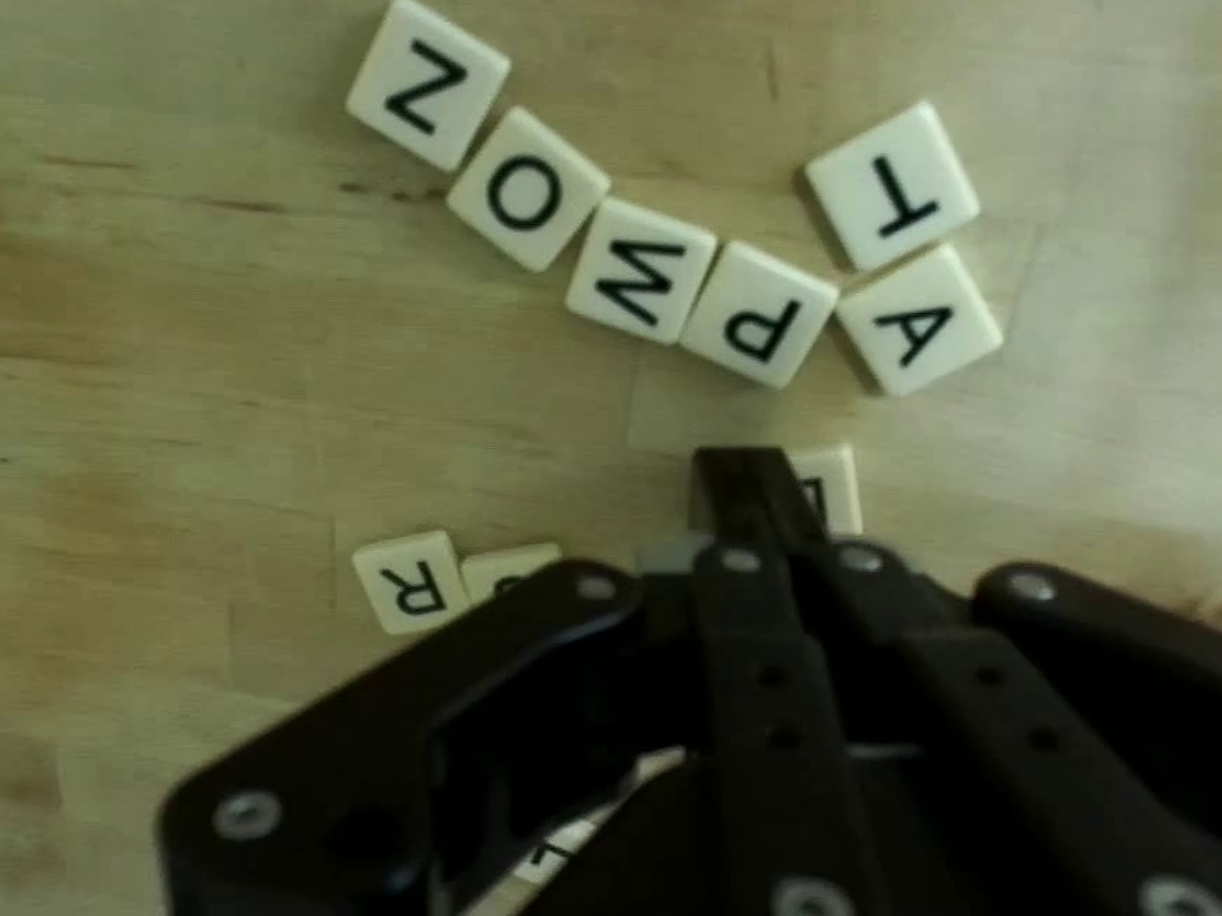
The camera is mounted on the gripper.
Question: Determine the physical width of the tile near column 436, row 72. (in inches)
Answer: Roughly 0.8 in

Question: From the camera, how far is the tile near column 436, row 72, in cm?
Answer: Roughly 14.9 cm

